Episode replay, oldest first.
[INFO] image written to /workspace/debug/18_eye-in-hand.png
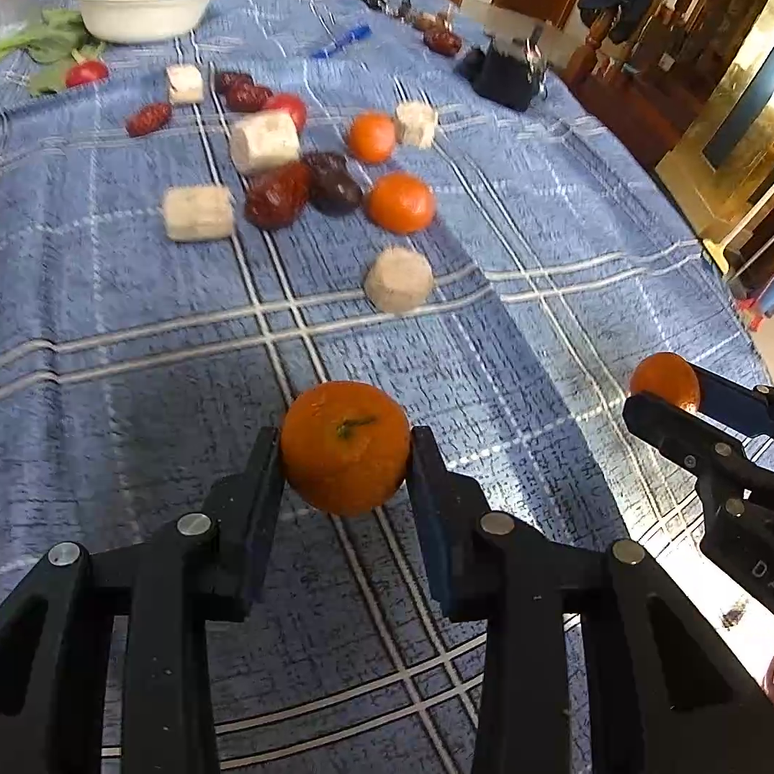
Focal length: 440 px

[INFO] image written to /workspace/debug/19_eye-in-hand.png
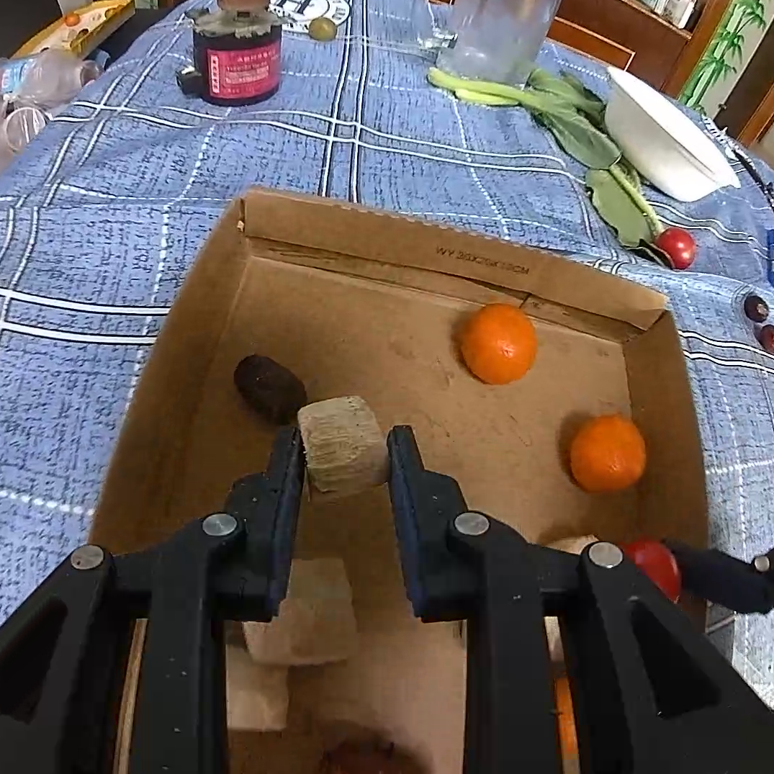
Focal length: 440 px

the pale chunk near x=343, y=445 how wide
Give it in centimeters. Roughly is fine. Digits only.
2
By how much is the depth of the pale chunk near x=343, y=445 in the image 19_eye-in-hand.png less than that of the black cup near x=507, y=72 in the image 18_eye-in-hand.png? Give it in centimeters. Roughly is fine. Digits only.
22
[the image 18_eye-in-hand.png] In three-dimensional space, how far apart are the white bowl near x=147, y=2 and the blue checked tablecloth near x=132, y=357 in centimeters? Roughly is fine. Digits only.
30
